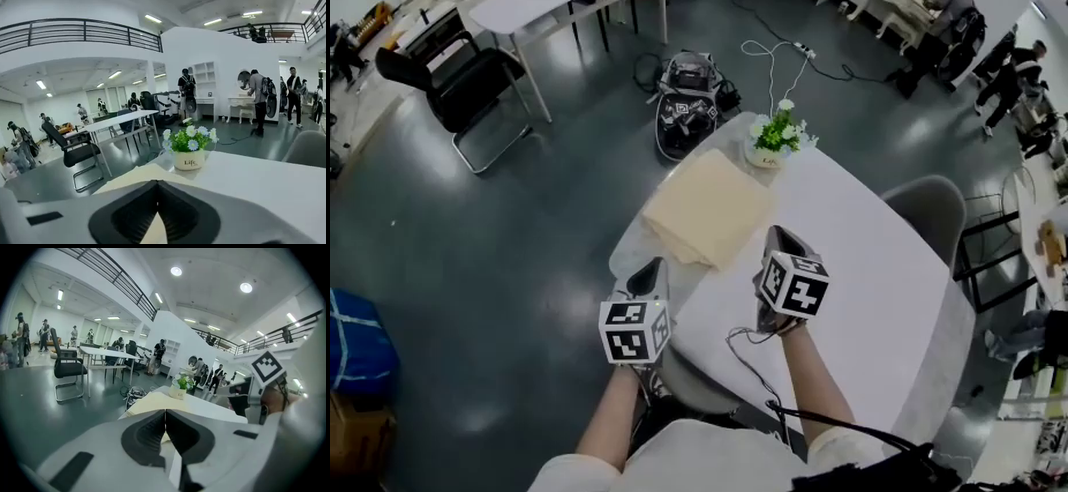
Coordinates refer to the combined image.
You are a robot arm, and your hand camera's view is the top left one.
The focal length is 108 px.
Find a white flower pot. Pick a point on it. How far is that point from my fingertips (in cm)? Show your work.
Where the fingertips would meet: pixel (150, 177), depth ≈ 10.7 cm
White flower pot: pixel (189, 160), depth ≈ 38.7 cm
Forward = object depth − fingertip depth = 38.7 − 10.7 = 28.0 cm
Right of the fingertips ≈ 12.8 cm
Down from the fingertips ≈ 7.4 cm
Straight-line distance = √(forward² + right² + down²) = √(28.0² + 12.8² + 7.4²) = 31.7 cm
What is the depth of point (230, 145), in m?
1.840
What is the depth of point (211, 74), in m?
3.117
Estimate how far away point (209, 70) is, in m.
3.094
